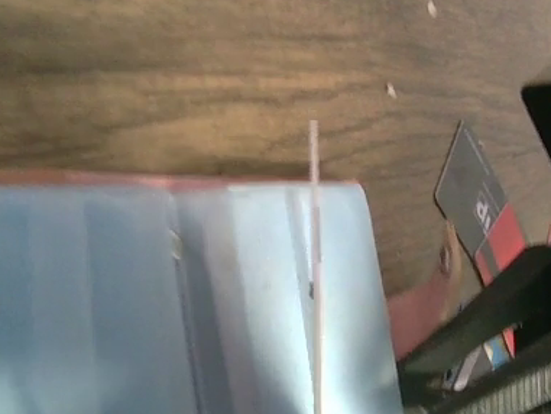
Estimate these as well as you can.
How far off is point 39,203 from whoever took this picture in centimeters?
Around 10.5 cm.

Please compute the straight-line distance between point 317,291 and point 39,203. [centimeters]
Around 6.9 cm.

distance from camera to point 470,80 in centimeters?
Around 27.1 cm.

Along the viewing direction, how far away is point 315,353 in centimeters?
Around 13.8 cm.

the depth at point 431,361 in centimeters?
Around 17.0 cm.

What's the distance from my viewpoint to point 548,197 in centimeters?
Around 32.7 cm.

Is point 23,197 or is point 317,291 the farther one from the camera?
Point 317,291.

